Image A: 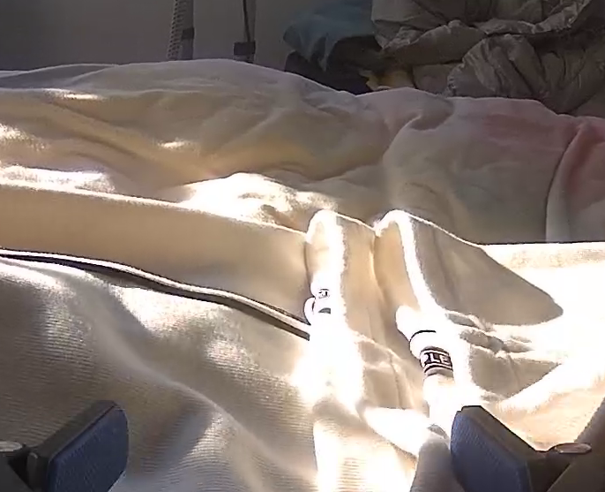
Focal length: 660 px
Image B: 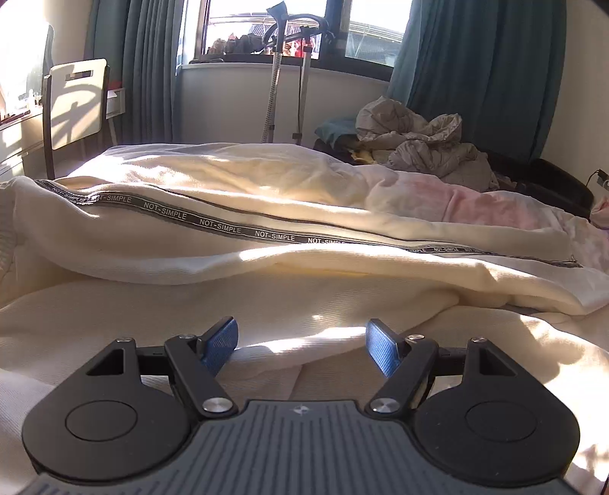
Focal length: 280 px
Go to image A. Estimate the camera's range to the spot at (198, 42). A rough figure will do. 61 inches
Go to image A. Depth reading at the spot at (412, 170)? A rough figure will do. 18 inches
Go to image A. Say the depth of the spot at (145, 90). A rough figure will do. 20 inches
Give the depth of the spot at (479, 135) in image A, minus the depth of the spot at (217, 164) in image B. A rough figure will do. 5 inches
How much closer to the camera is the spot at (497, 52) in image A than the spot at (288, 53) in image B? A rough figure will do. 7 inches
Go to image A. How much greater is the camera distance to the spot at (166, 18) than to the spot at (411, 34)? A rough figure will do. 13 inches
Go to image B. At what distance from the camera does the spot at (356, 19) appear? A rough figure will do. 49 inches
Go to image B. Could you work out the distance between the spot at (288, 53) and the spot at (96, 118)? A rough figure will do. 44 inches
